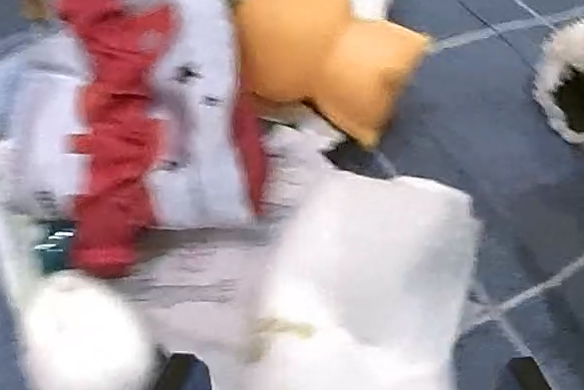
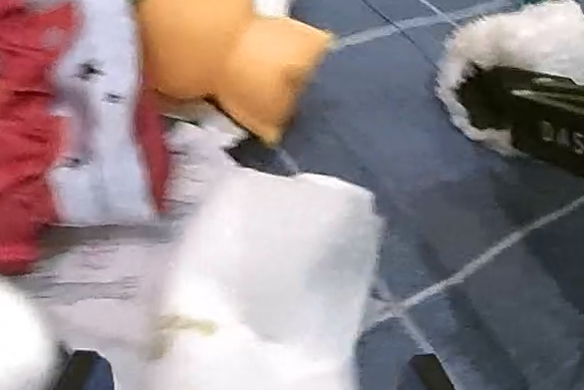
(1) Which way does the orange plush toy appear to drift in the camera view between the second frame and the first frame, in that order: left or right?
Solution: Right.
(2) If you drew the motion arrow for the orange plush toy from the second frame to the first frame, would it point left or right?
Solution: Right.
